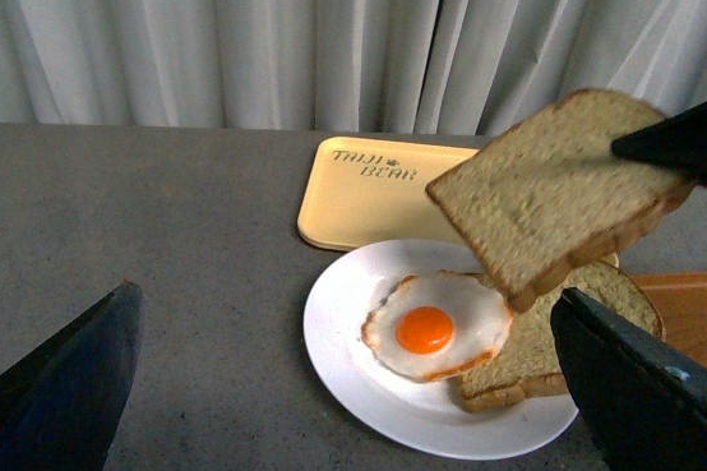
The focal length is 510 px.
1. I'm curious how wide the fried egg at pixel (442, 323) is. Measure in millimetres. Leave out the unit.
90
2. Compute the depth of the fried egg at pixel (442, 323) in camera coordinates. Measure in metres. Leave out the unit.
0.374
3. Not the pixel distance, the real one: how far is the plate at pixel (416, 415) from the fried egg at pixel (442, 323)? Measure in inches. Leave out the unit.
2.7
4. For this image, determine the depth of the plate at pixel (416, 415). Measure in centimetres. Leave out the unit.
33.6
